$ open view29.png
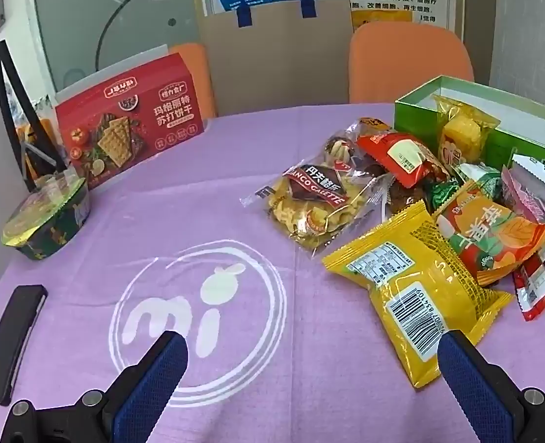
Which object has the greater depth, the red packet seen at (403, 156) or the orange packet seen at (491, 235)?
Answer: The red packet.
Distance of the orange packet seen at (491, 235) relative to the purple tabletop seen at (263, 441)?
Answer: 7.5 in.
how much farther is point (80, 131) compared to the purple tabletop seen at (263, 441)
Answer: 9.2 in.
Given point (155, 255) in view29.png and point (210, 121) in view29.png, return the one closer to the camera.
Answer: Point (155, 255) in view29.png.
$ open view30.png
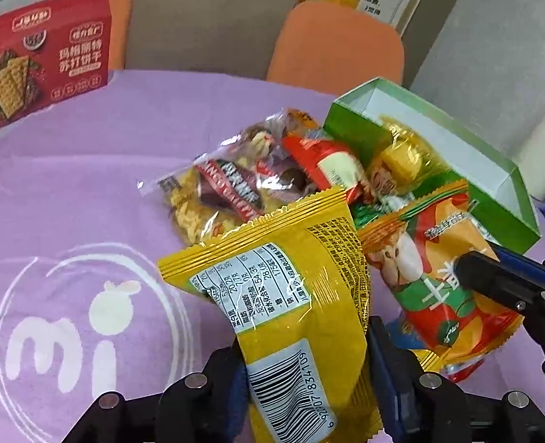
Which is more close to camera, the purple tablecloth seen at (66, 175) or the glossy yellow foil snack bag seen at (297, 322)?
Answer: The glossy yellow foil snack bag.
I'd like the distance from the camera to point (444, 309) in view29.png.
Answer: 5.8 in.
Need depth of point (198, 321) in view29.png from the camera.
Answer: 8.0 in.
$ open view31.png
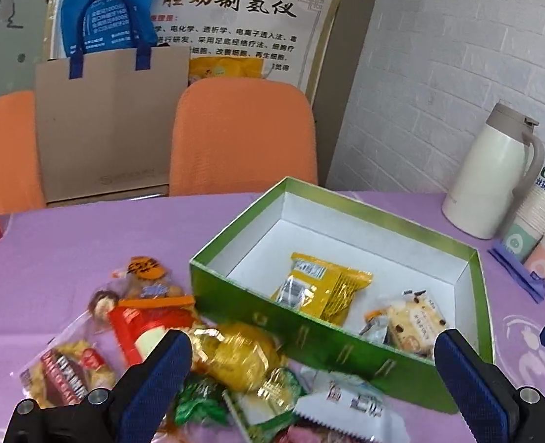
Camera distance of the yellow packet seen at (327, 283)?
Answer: 10.7 in.
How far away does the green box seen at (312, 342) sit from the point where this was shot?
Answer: 8.6 in.
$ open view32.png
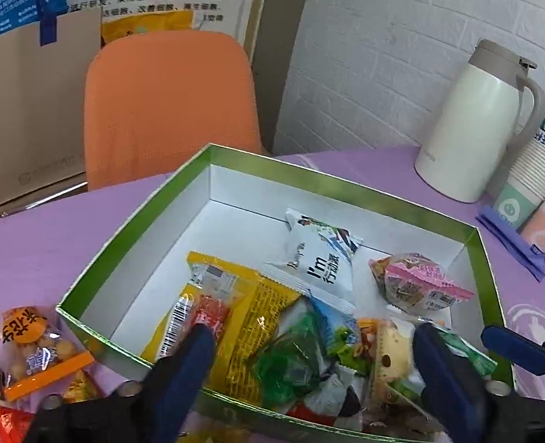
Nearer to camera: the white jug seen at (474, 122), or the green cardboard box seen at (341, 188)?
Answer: The green cardboard box.
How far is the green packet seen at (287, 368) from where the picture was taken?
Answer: 6.0 in.
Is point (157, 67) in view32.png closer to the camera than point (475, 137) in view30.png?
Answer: No.
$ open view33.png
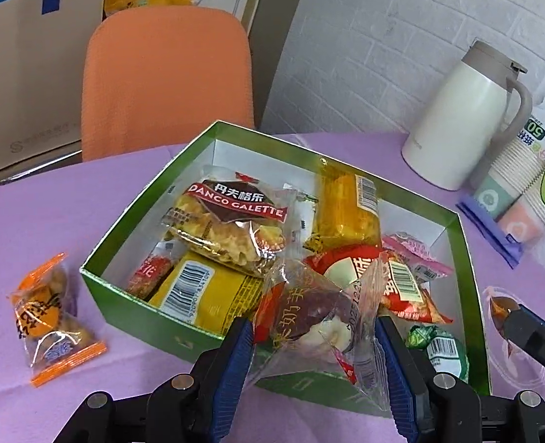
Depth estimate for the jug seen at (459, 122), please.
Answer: 14.5 in.
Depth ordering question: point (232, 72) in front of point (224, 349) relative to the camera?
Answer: No.
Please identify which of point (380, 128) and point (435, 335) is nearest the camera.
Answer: Point (435, 335).
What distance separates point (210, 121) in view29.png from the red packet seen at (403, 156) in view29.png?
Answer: 15.0 in.
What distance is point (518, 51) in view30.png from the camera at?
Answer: 20.6 in.
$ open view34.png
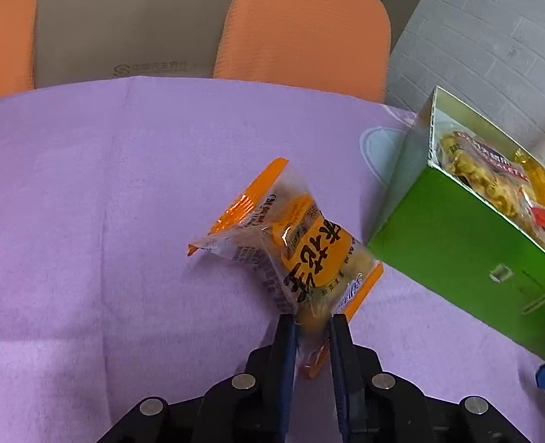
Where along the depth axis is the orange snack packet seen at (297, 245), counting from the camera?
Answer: 4.2 in.
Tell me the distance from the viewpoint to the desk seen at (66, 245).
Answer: 4.8 in.
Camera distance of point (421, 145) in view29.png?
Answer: 9.8 in.
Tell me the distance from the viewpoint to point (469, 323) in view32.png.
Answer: 7.8 in.
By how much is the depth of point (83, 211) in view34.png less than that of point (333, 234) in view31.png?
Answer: 10.4 in.
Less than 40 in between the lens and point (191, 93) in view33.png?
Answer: Yes.
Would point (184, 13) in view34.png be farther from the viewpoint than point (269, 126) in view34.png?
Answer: Yes.
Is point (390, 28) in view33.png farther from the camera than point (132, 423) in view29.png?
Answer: Yes.
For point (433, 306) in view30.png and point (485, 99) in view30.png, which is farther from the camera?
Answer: Point (485, 99) in view30.png.
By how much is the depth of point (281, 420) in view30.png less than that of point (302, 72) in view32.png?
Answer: 30.1 in.
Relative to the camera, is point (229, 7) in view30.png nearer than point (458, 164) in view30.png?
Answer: No.
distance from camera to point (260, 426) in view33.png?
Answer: 6.5 in.
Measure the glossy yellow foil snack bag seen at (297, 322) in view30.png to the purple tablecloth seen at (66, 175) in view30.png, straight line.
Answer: 9.8 in.
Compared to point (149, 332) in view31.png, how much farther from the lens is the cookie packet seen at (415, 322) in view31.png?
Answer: 2.1 in.
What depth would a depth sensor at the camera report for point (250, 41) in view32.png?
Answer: 32.1 in.
